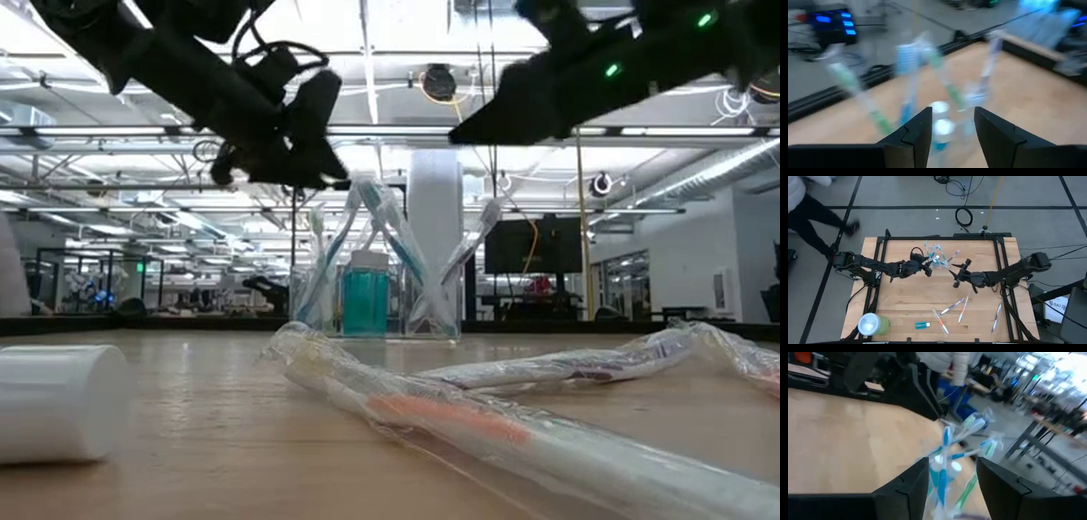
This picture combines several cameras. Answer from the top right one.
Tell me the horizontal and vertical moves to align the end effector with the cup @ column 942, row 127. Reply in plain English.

For a straight-on approach to the cup @ column 942, row 127, shift the end effector 6 mm left and 50 mm down.

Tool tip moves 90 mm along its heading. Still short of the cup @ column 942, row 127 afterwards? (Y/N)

N

